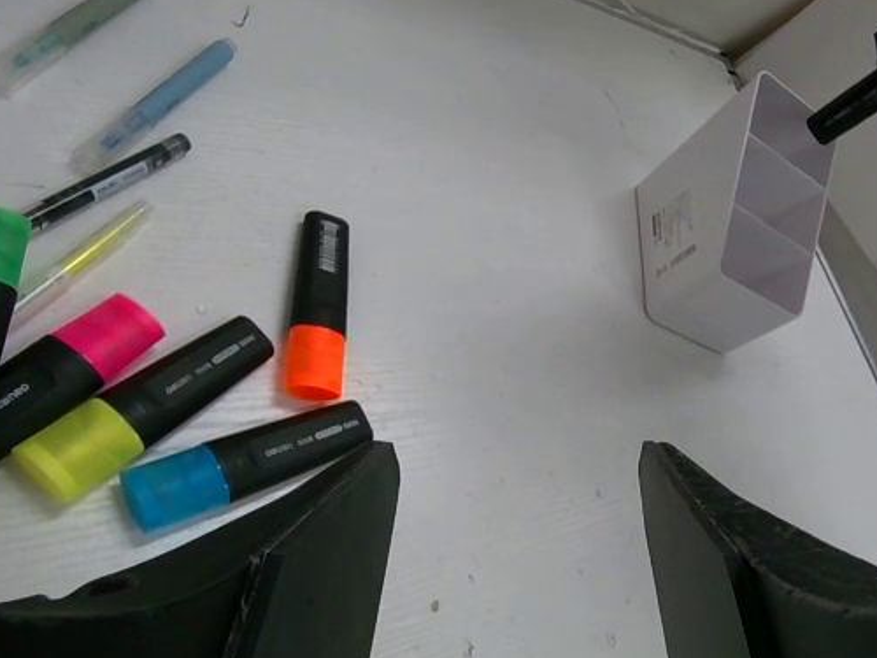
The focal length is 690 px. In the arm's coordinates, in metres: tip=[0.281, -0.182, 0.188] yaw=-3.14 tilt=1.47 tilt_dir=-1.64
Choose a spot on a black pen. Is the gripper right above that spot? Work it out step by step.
Black pen: at (114, 178)
Spot straight below the gripper: (267, 616)
Offset right in the picture ≈ -0.108 m
Offset up in the picture ≈ 0.171 m
Picture right, in the arm's axes = (cos(yaw), sin(yaw)) = (cos(-3.14), sin(-3.14)) = (-1.000, -0.002)
Picture up, in the arm's axes = (-sin(yaw), cos(yaw)) = (0.002, -1.000)
Move = offset right · picture right + offset up · picture up = -0.108 · (-1.000, -0.002) + 0.171 · (0.002, -1.000) = (0.108, -0.171) m
Goal = tip + move = (0.281, -0.182) + (0.108, -0.171) = (0.389, -0.353) m
Distance to move = √(0.108² + (-0.171)²) = 0.202 m
Lined up (within 0.02 m)? 0.202 ≥ 0.02, so no
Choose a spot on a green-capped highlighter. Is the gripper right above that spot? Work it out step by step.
Green-capped highlighter: at (2, 228)
Spot straight below the gripper: (267, 616)
Offset right in the picture ≈ -0.130 m
Offset up in the picture ≈ 0.115 m
Picture right, in the arm's axes = (cos(yaw), sin(yaw)) = (cos(-3.14), sin(-3.14)) = (-1.000, -0.002)
Picture up, in the arm's axes = (-sin(yaw), cos(yaw)) = (0.002, -1.000)
Move = offset right · picture right + offset up · picture up = -0.130 · (-1.000, -0.002) + 0.115 · (0.002, -1.000) = (0.130, -0.115) m
Goal = tip + move = (0.281, -0.182) + (0.130, -0.115) = (0.411, -0.297) m
Distance to move = √(0.130² + (-0.115)²) = 0.174 m
Lined up (within 0.02 m)? 0.174 ≥ 0.02, so no
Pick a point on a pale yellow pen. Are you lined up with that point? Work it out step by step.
Pale yellow pen: at (41, 290)
Spot straight below the gripper: (267, 616)
Offset right in the picture ≈ -0.114 m
Offset up in the picture ≈ 0.107 m
Picture right, in the arm's axes = (cos(yaw), sin(yaw)) = (cos(-3.14), sin(-3.14)) = (-1.000, -0.002)
Picture up, in the arm's axes = (-sin(yaw), cos(yaw)) = (0.002, -1.000)
Move = offset right · picture right + offset up · picture up = -0.114 · (-1.000, -0.002) + 0.107 · (0.002, -1.000) = (0.114, -0.107) m
Goal = tip + move = (0.281, -0.182) + (0.114, -0.107) = (0.395, -0.289) m
Distance to move = √(0.114² + (-0.107)²) = 0.156 m
Lined up (within 0.02 m)? 0.156 ≥ 0.02, so no
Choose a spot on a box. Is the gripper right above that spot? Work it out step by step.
Box: at (732, 207)
Spot straight below the gripper: (267, 616)
Offset right in the picture ≈ 0.228 m
Offset up in the picture ≈ 0.285 m
Picture right, in the arm's axes = (cos(yaw), sin(yaw)) = (cos(-3.14), sin(-3.14)) = (-1.000, -0.002)
Picture up, in the arm's axes = (-sin(yaw), cos(yaw)) = (0.002, -1.000)
Move = offset right · picture right + offset up · picture up = 0.228 · (-1.000, -0.002) + 0.285 · (0.002, -1.000) = (-0.227, -0.285) m
Goal = tip + move = (0.281, -0.182) + (-0.227, -0.285) = (0.054, -0.467) m
Distance to move = √((-0.227)² + (-0.285)²) = 0.364 m
Lined up (within 0.02 m)? 0.364 ≥ 0.02, so no
